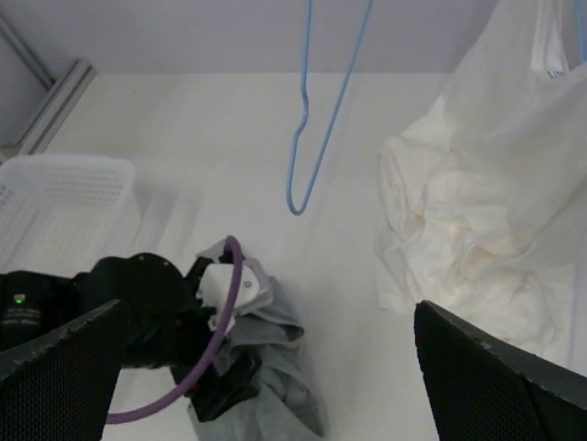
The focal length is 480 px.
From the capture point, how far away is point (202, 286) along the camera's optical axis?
1.440ft

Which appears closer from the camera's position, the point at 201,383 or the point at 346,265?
the point at 201,383

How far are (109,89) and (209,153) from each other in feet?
1.096

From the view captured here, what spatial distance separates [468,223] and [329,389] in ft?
0.813

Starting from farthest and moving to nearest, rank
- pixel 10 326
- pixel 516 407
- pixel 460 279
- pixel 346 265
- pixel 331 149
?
pixel 331 149
pixel 346 265
pixel 460 279
pixel 10 326
pixel 516 407

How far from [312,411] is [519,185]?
32.1cm

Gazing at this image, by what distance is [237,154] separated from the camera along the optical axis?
79.3 cm

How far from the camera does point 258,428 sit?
0.505m

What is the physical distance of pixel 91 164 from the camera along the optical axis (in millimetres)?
704

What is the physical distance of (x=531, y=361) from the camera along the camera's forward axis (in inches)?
3.85

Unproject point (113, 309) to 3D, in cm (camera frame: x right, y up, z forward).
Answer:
(-5.3, -2.6, 13.7)

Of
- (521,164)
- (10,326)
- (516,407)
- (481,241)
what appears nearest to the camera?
(516,407)

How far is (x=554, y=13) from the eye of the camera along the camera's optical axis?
0.441 meters

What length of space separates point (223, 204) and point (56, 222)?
29.5cm

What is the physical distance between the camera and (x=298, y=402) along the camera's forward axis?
51.7 cm

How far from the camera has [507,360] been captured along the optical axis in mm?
97

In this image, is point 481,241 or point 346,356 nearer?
point 481,241

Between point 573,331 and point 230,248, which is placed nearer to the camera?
point 230,248

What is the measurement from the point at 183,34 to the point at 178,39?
0.016m

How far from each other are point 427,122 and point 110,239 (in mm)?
483

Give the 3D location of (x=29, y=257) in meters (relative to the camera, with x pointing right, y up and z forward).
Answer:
(-0.430, -0.060, 0.753)

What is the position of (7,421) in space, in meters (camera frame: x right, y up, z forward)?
(-0.052, -0.036, 0.082)

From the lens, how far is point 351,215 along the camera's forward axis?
26.66 inches
